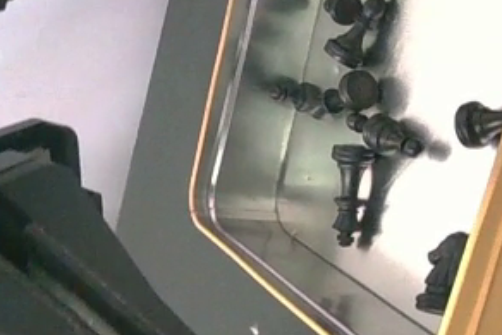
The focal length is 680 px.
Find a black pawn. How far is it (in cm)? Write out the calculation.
Location: (478, 126)
Edges: (472, 146), (484, 107)
Span in the image = sqrt((484 - 472)^2 + (146 - 107)^2) = 41 px
Real span: about 1.5 cm
Distance from the camera = focal length * real span / span in the image = 680 * 1.5 / 41 = 24.9 cm
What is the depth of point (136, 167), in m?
0.58
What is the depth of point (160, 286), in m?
0.52
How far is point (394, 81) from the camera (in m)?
0.30
